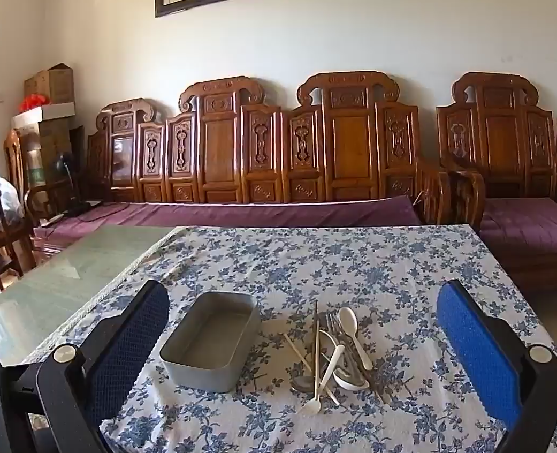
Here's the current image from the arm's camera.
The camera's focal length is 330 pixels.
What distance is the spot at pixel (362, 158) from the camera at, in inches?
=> 62.5 inches
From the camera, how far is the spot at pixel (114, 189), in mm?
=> 2003 millimetres
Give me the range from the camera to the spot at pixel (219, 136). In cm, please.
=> 176.7 centimetres
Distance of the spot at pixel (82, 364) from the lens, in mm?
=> 70 millimetres
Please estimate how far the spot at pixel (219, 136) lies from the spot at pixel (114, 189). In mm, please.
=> 849 millimetres
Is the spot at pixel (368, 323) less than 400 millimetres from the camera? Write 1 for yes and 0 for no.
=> 0
